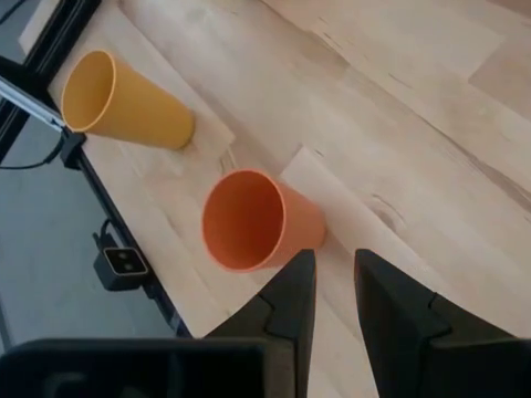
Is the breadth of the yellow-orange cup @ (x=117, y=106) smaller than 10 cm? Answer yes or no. yes
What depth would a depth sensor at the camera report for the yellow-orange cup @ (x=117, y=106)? 34.7 cm
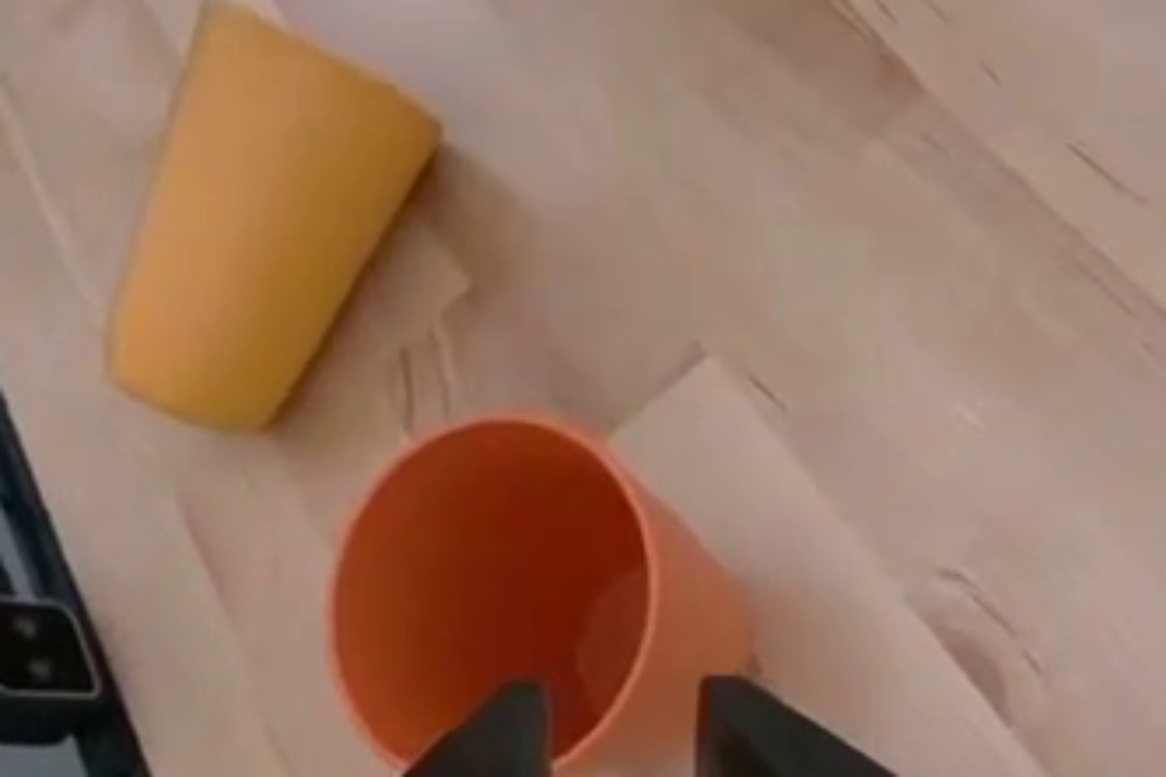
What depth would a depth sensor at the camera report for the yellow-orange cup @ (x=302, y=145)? 34.5 cm
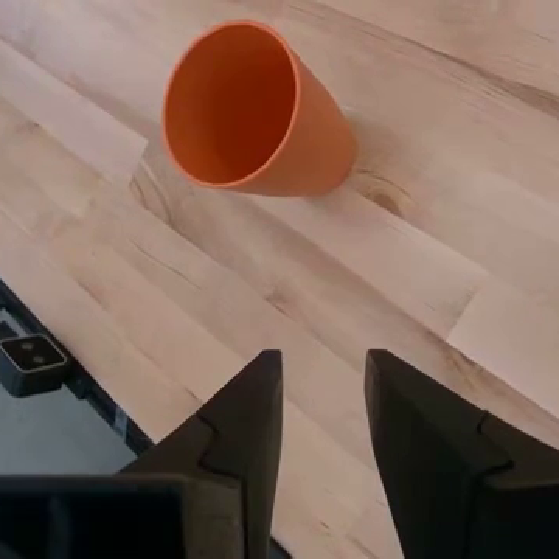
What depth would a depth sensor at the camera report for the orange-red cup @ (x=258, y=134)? 31.2 cm
